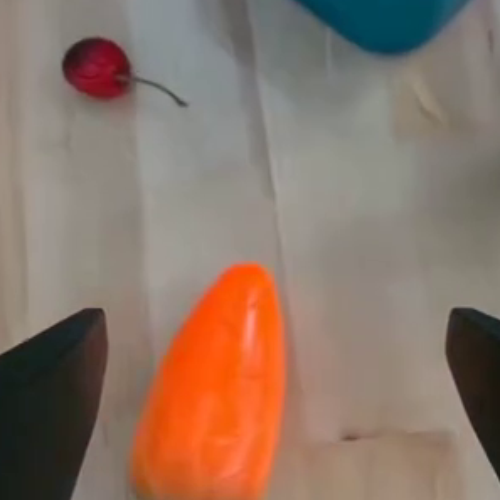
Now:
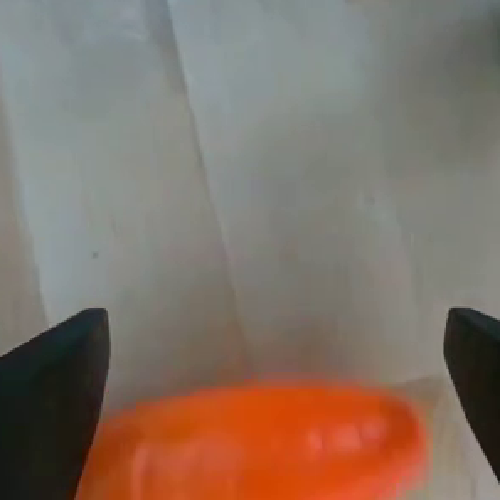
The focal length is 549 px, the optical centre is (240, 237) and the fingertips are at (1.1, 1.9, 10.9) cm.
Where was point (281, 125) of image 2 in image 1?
[342, 226]
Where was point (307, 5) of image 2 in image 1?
[368, 142]
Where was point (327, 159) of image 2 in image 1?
[373, 253]
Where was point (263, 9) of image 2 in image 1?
[336, 143]
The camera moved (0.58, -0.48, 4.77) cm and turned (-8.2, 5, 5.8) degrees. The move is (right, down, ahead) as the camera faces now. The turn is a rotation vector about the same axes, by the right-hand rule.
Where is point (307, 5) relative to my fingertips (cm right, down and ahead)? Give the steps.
In image 1: (368, 142)
Lens distortion: small
Without the rotation = (368, 142) rotated by (8.2, -5, -5.8) degrees = (308, 50)
Disparity in y = 50 - 5 = 45 px
Pixels from centre = 50 - 237 = -187 px
Depth = (focal length × move down - pixels from centre × move ahead) / disparity = (549 × (-0.48) - (-187) × 4.77) / 45 = (-263.52 - (-891.99)) / 45 = 628.47 / 45 = 14.0 cm
Right of the camera = (x - centre x) × depth / focal length = (307 - 240) × 14.0 / 549 = 1.7 cm
Down from the camera = (y - centre y) × depth / focal length = (5 - 237) × 14.0 / 549 = -5.9 cm
From the fingertips = (right, down, depth) - fingertips = (1.7, -5.9, 14.0) - (1.1, 1.9, 10.9) = (0.6, -7.8, 3.1) cm
Between the fingers? no
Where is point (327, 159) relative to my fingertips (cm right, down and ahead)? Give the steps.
In image 1: (373, 253)
Lens distortion: small
Without the rotation = (373, 253) rotated by (8.2, -5, -5.8) degrees = (321, 164)
Disparity in x = 321 - 327 = -6 px, too small to triangulate
Estimated depth ≈ 13.1 cm
Right of the camera = (x - centre x) × depth / focal length = (327 - 240) × 13.1 / 549 = 2.1 cm
Down from the camera = (y - centre y) × depth / focal length = (159 - 237) × 13.1 / 549 = -1.9 cm
From the fingertips = (right, down, depth) - fingertips = (2.1, -1.9, 13.1) - (1.1, 1.9, 10.9) = (1.0, -3.8, 2.2) cm
Between the fingers? no
